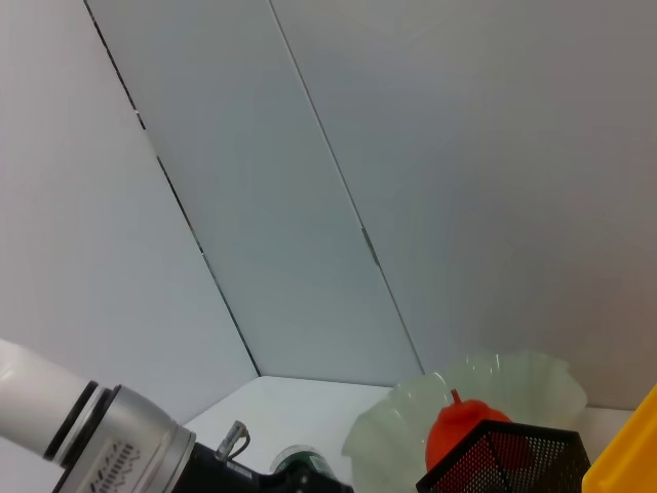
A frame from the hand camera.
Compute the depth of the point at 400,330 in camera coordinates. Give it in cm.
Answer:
73.1 cm
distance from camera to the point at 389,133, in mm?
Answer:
611 mm
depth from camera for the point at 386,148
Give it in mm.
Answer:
622 mm
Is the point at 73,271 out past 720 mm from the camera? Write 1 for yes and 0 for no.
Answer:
1
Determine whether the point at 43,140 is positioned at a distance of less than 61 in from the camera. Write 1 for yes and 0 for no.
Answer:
1
